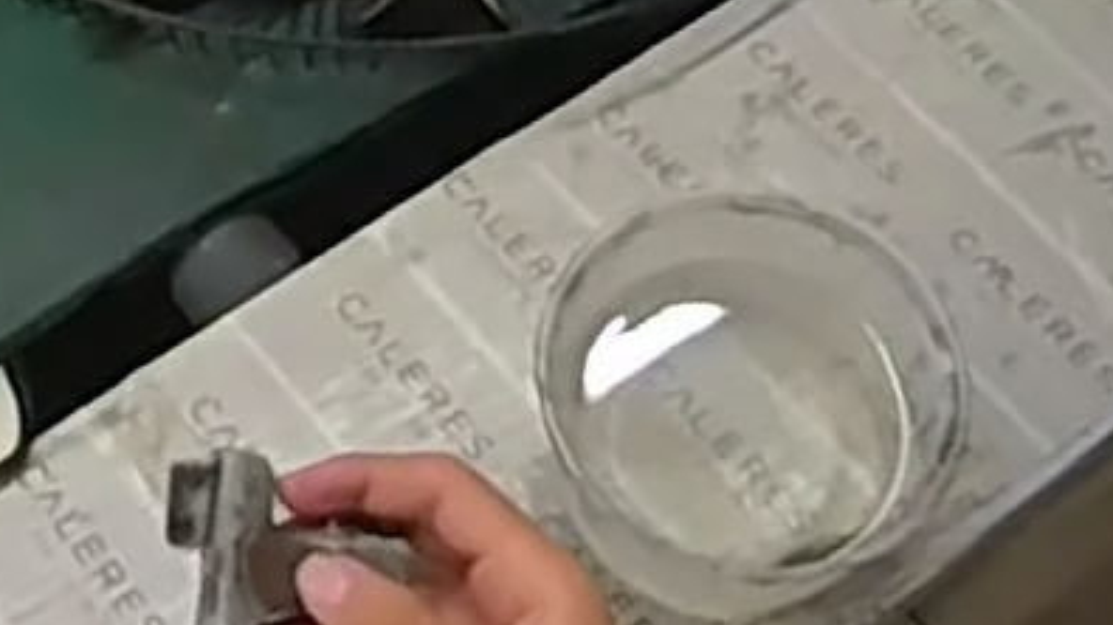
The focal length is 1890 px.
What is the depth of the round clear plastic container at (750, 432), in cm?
55.0
